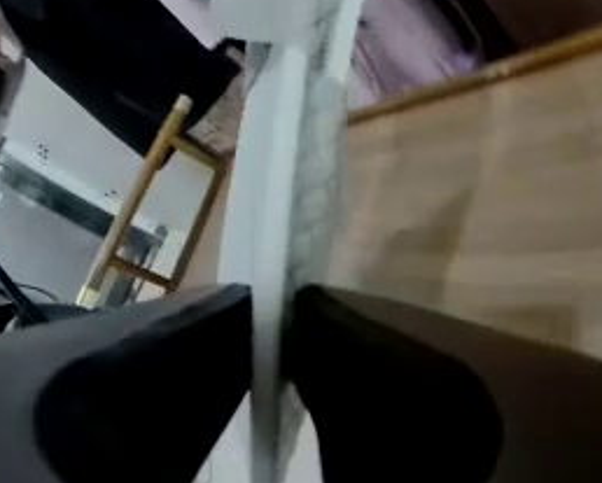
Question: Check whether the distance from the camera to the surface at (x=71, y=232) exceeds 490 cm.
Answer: no

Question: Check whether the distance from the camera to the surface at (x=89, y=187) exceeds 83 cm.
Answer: yes

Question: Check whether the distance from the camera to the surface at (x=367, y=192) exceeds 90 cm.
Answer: no

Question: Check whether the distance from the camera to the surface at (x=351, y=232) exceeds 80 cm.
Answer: no

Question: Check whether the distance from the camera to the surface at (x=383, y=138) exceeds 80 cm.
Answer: no

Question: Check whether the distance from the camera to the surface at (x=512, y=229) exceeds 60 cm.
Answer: no

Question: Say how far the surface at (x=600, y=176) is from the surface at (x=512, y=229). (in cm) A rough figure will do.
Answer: 7 cm

